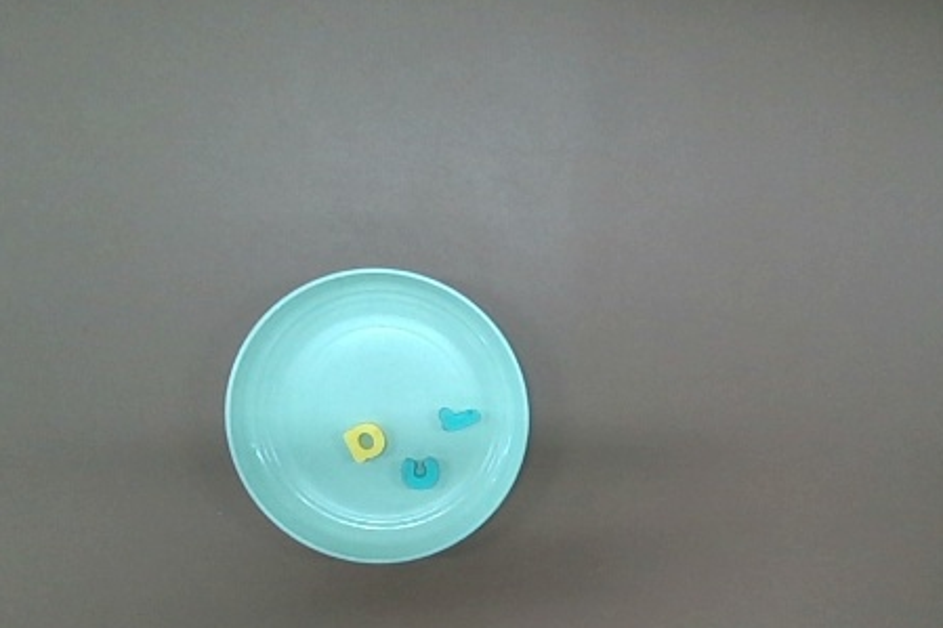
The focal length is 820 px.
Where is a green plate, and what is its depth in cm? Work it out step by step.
Location: (387, 349)
Edge pixels: (225, 415), (528, 415)
Size in pixels = 528 − 225 = 303 px
True size ≈ 19.7 cm
Depth = focal length × true size / size in pixels = 820 × 19.7 / 303 = 53.3 cm
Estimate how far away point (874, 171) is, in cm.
57.6
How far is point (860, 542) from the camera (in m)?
0.622
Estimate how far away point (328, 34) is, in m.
0.521
